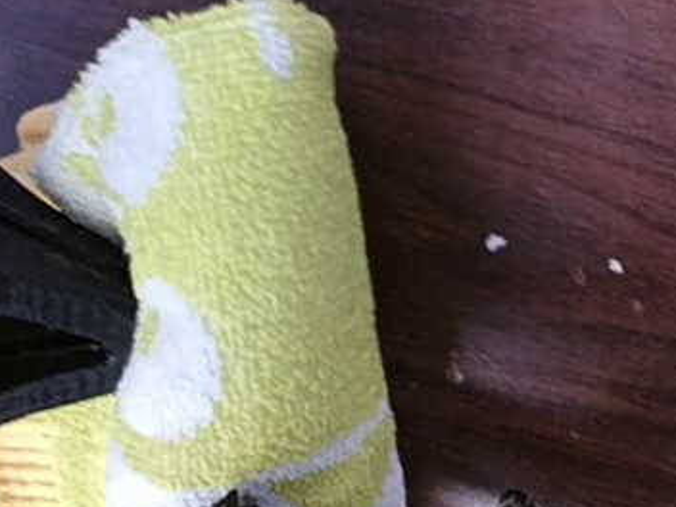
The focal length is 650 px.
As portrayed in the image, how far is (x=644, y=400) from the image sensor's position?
4.14 inches

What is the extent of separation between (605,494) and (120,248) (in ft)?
0.330

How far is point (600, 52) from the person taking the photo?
10.0 cm

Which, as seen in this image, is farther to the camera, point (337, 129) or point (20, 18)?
point (20, 18)

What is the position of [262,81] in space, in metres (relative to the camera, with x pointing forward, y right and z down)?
(0.083, -0.010, -0.022)

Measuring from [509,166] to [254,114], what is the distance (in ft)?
0.160

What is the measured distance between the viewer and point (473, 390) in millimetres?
118

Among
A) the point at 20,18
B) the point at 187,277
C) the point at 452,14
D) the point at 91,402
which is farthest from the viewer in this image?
the point at 20,18

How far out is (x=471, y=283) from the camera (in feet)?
0.380

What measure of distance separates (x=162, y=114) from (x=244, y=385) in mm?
39

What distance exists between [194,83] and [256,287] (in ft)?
0.094

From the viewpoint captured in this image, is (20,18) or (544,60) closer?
(544,60)

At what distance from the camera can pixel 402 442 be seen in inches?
4.96

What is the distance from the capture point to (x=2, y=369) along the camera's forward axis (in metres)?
0.112

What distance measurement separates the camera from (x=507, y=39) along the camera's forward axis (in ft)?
0.349

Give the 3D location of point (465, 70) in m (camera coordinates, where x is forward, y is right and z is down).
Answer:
(0.110, 0.023, -0.032)

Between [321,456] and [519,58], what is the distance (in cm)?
7.3

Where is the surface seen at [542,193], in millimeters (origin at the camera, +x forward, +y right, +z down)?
(108, 35, -10)

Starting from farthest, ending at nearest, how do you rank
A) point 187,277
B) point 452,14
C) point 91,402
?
point 91,402 > point 452,14 > point 187,277

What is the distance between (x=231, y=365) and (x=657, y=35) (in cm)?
8.5

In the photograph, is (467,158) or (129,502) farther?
(467,158)

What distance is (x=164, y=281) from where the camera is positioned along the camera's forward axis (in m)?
0.086

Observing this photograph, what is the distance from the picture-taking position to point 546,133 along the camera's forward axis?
0.106 m
